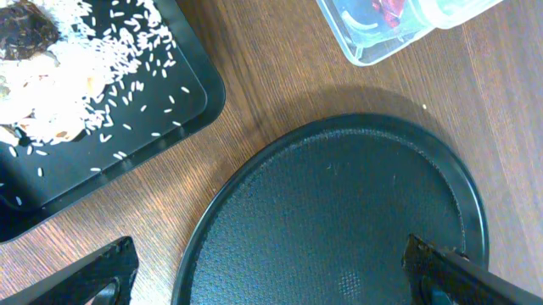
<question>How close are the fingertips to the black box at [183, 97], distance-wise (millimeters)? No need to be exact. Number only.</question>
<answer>170</answer>
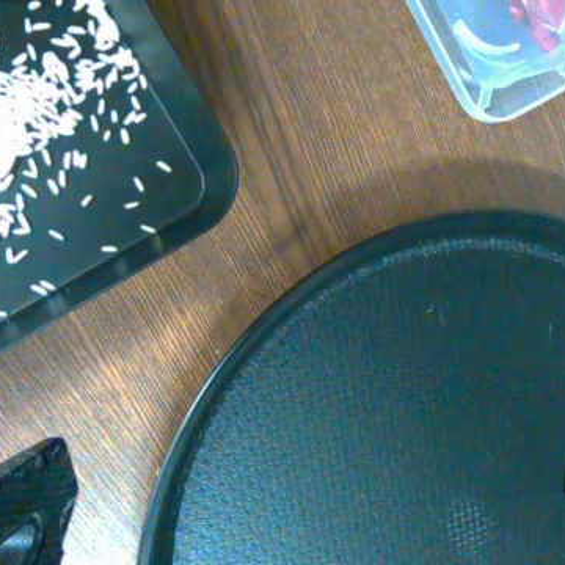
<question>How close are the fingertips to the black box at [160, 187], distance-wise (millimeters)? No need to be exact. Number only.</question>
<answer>169</answer>
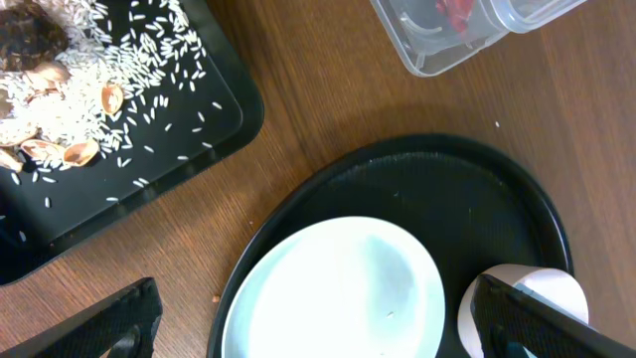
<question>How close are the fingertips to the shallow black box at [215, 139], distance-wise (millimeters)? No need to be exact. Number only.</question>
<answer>164</answer>
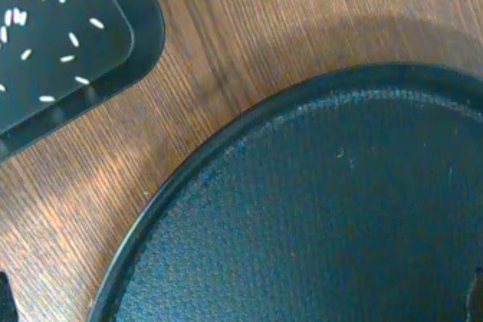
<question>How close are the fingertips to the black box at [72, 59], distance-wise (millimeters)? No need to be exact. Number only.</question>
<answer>168</answer>
